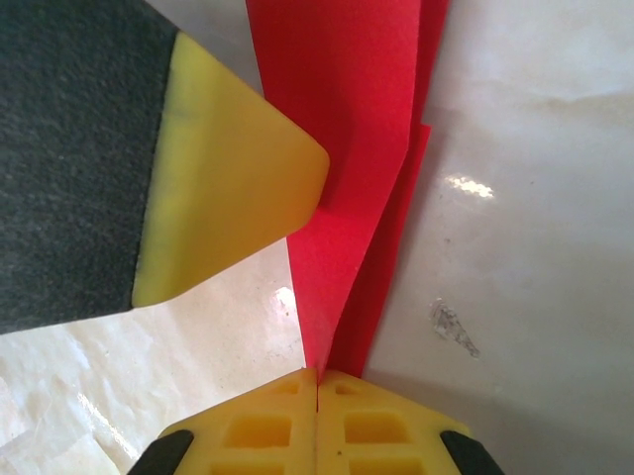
Question: Tell me how to nudge the arm so it's aiming right at the red paper @ column 340, row 61. A rough figure will do.
Answer: right 0.00 meters, then up 0.07 meters

Question: Going 0.01 meters along the direction the fingers point: short of the red paper @ column 340, row 61 still?
Answer: yep

